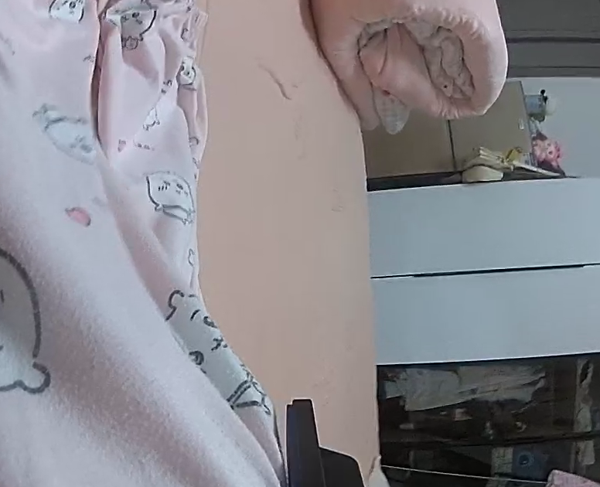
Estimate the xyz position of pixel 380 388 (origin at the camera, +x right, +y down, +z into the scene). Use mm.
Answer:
(357, 633, 2011)

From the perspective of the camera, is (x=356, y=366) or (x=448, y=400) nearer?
(x=356, y=366)

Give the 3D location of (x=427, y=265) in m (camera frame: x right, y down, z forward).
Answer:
(0.535, 0.087, 1.944)

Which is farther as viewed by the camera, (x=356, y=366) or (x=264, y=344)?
(x=356, y=366)

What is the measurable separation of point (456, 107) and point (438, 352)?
3.626 ft

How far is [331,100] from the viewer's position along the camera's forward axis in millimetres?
1005

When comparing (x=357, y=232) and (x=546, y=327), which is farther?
(x=546, y=327)

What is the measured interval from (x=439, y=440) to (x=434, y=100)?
1489 millimetres

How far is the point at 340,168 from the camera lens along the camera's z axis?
102.9 cm

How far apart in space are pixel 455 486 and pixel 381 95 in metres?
1.723

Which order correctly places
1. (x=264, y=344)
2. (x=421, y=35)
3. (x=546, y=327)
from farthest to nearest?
(x=546, y=327), (x=421, y=35), (x=264, y=344)

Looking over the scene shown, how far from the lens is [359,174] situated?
4.147 feet

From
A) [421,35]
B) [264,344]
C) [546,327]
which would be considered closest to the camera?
[264,344]

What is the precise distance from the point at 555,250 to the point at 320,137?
1.409 meters

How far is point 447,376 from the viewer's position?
194.2cm

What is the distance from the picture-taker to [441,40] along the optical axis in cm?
96.3

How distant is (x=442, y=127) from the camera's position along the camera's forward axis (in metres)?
1.997

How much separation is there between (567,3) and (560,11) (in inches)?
3.31

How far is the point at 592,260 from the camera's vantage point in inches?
69.52

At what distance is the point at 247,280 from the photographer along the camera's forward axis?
1.635 feet

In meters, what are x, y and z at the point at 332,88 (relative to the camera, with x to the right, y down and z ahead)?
(0.074, -0.350, 1.034)

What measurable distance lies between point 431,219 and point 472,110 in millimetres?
781

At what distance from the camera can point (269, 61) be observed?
635 mm
